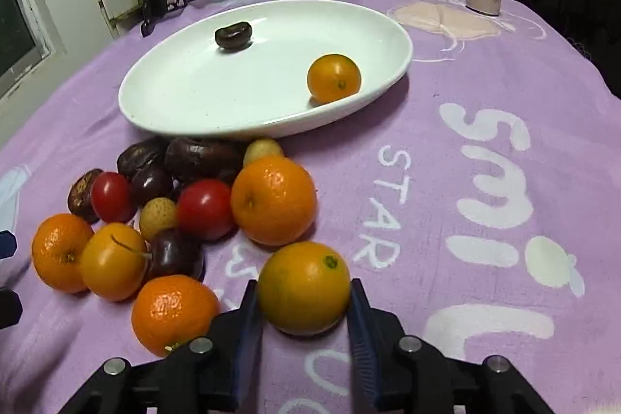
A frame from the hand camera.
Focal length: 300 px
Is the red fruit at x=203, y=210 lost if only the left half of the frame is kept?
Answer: no
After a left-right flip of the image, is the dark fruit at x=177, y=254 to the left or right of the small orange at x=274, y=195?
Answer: right
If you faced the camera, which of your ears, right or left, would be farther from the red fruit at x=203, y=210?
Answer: left
